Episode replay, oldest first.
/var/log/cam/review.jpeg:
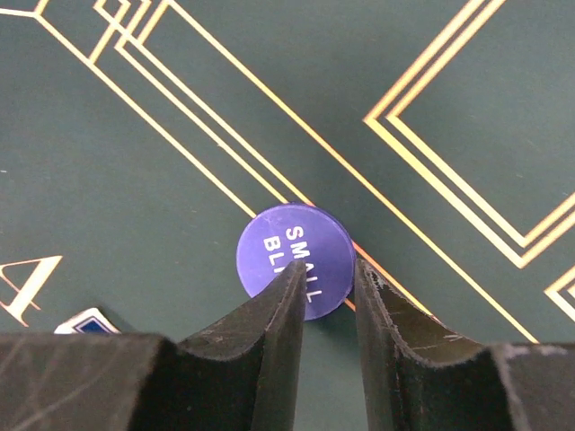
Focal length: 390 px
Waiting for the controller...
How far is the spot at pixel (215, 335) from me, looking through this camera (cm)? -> 8 centimetres.
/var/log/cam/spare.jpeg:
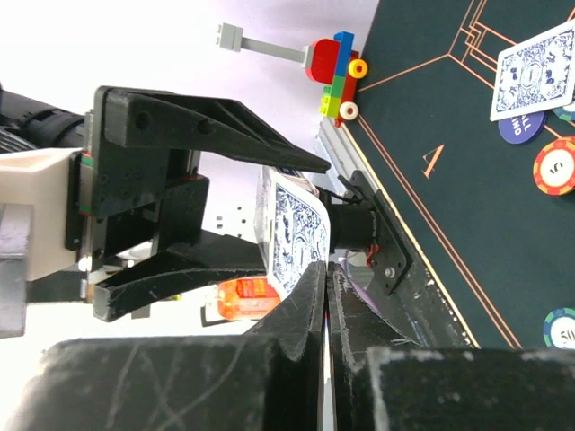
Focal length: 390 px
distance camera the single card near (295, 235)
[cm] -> 18 centimetres.
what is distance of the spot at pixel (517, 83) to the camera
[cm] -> 31 centimetres.
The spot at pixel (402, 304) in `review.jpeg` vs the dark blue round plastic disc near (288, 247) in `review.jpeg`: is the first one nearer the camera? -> Yes.
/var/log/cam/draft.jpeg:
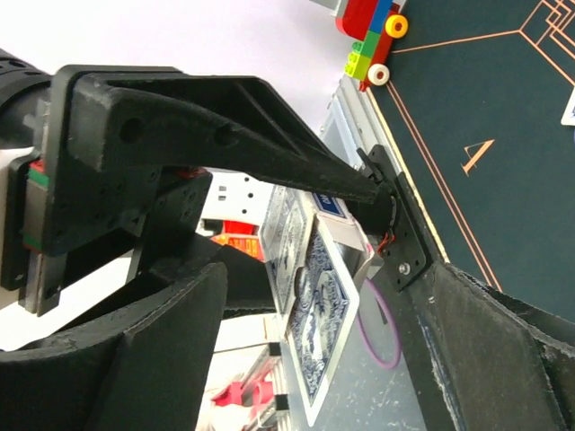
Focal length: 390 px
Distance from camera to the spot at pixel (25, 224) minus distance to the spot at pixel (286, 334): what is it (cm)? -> -4 centimetres.
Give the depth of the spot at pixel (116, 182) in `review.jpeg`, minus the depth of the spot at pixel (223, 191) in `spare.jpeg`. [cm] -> -64 centimetres.
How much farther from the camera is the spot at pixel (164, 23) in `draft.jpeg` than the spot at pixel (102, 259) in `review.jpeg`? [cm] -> 39 centimetres.
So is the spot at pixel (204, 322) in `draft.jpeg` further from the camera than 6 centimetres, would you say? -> Yes.
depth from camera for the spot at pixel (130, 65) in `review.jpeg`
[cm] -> 16 centimetres.
